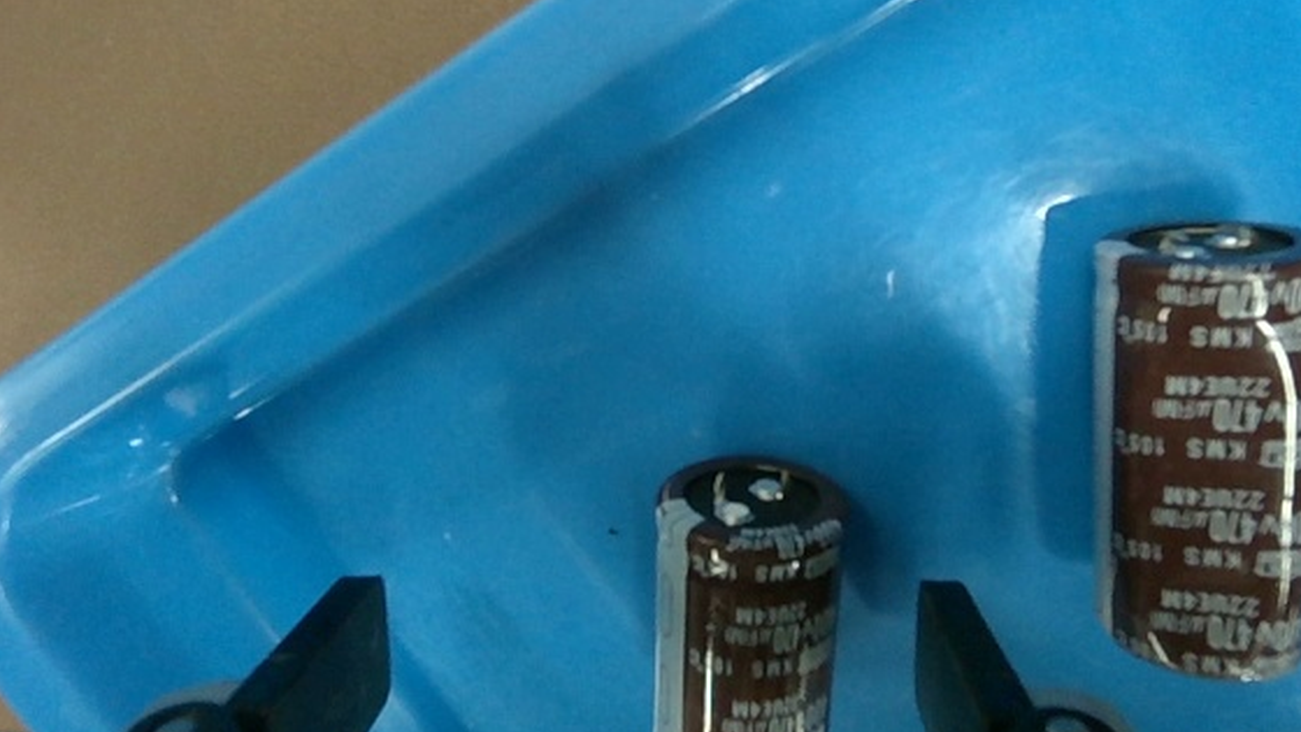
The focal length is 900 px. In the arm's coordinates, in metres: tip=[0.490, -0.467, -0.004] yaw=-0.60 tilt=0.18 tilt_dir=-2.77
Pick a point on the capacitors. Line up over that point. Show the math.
Capacitors: at (756, 621)
Going straight down, the gripper lands at: (654, 620)
Gap right in the picture ≈ 0.021 m
Gap up in the picture ≈ 0.021 m
Picture right, in the arm's axes = (cos(yaw), sin(yaw)) = (cos(-0.60), sin(-0.60)) = (0.825, -0.565)
Picture up, in the arm's axes = (-sin(yaw), cos(yaw)) = (0.565, 0.825)
Move = gap right × picture right + gap up × picture up = 0.021 × (0.825, -0.565) + 0.021 × (0.565, 0.825) = (0.029, 0.005) m
New position = tip + move = (0.490, -0.467) + (0.029, 0.005) = (0.519, -0.462) m
Distance to move = √(0.029² + 0.005²) = 0.029 m
Lined up to begin with (within 0.02 m)? 0.029 ≥ 0.02, so no
